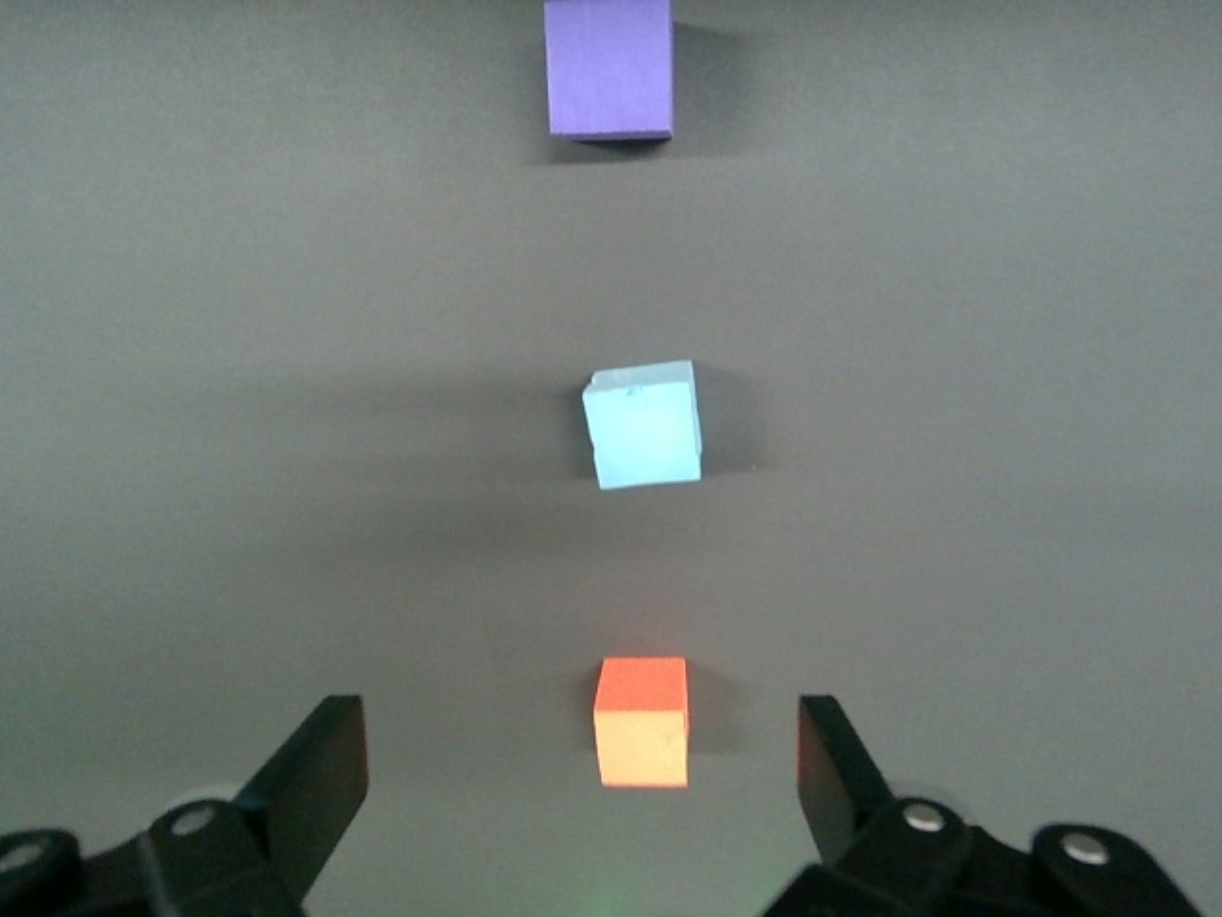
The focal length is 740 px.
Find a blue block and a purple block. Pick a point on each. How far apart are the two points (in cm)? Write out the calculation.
Blue block: at (642, 419), depth ≈ 42.3 cm
Purple block: at (608, 46), depth ≈ 36.1 cm
Offset across the image ≈ 18.1 cm
Depth offset = 42.3 − 36.1 = 6.2 cm
Straight-line distance = √(offset across the image² + depth offset²) = √(18.1² + 6.2²) = 19.1 cm
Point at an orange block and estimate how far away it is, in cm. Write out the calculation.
Position in the image: (642, 692)
Edge pixels: (641, 658), (641, 786)
Apparent span = 786 − 658 = 128 px
Real span ≈ 8.6 cm
Depth = focal length × real span / apparent span = 740 × 8.6 / 128 = 49.7 cm
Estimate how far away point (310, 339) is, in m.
0.486
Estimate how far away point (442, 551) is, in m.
0.529
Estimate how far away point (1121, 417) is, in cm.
45.0
